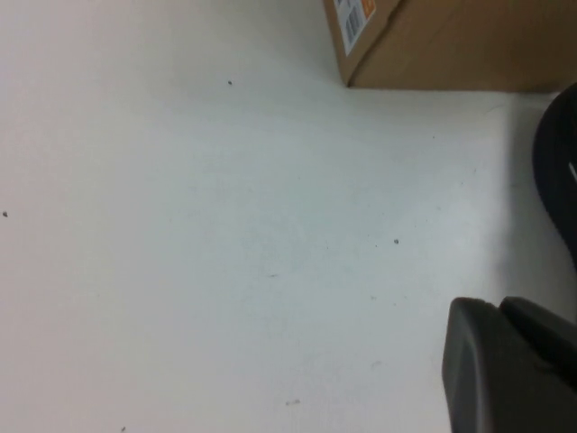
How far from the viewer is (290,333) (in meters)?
0.328

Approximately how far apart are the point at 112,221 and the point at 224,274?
73mm

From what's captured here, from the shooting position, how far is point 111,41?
0.364m

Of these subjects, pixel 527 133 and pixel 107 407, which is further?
pixel 527 133

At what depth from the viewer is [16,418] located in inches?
10.70

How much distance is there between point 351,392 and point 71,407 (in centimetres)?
15.5

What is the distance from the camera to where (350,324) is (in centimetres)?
34.1

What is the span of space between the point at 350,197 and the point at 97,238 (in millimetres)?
166

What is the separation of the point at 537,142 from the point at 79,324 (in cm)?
35.0

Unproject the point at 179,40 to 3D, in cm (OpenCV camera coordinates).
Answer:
(-7.3, -13.1, 38.1)

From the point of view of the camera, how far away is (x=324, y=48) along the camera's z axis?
0.414 meters

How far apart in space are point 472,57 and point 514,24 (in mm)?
35

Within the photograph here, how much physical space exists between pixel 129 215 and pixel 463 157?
0.249 meters

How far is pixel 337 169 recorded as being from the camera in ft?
1.247

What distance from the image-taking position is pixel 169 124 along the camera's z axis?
35.5 centimetres

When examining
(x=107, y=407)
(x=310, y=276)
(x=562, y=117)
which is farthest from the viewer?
(x=562, y=117)

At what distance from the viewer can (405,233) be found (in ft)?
1.238

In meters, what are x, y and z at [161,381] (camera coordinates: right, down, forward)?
(-0.067, 0.083, 0.298)

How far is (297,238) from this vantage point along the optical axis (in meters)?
0.352

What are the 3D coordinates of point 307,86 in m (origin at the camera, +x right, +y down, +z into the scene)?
(0.016, -0.104, 0.398)

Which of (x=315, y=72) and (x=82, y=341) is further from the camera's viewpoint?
(x=315, y=72)

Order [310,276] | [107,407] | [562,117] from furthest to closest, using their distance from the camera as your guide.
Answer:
[562,117], [310,276], [107,407]

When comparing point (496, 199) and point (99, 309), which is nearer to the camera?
point (99, 309)
